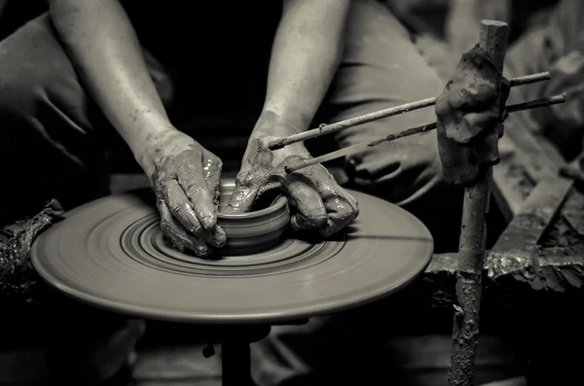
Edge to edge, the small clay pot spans 7.4 cm.
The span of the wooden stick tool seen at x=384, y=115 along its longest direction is 26.5 cm.
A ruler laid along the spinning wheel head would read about 37.0 cm.
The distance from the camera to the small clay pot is 102.1 cm.
